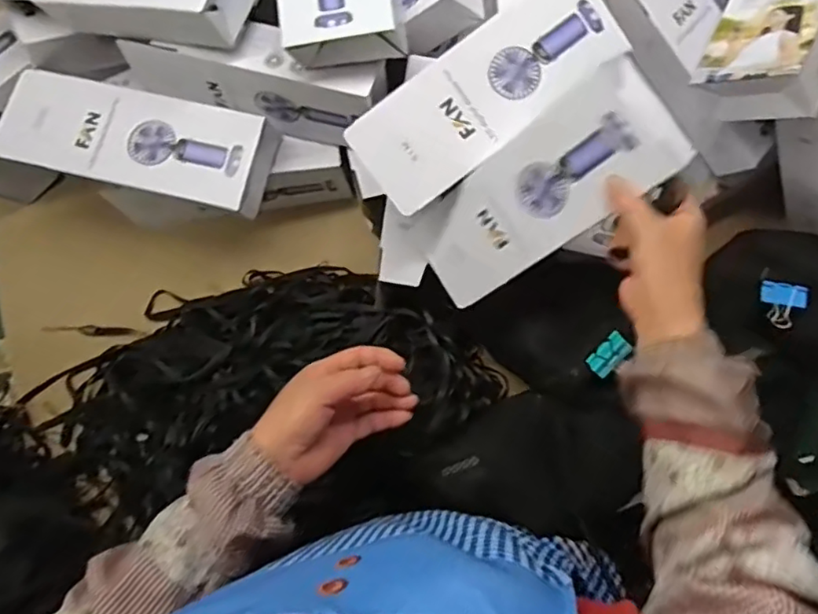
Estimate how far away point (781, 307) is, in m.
0.612
